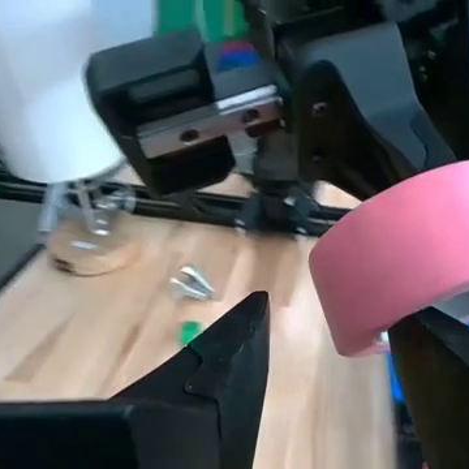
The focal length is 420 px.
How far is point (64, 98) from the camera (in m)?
0.49
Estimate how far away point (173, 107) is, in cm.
13.1
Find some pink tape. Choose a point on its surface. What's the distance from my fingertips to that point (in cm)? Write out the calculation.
Where the fingertips would meet: at (333, 306), depth ≈ 10.9 cm
Pink tape: at (456, 233), depth ≈ 9.0 cm
Ahead = object depth - fingertip depth = 9.0 - 10.9 = -1.9 cm
Right of the fingertips ≈ 2.5 cm
Down from the fingertips ≈ -1.9 cm
Total distance = sqrt(ahead^2 + right^2 + down^2) = sqrt((-1.9)^2 + 2.5^2 + (-1.9)^2) = 3.7 cm
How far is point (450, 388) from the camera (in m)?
0.07
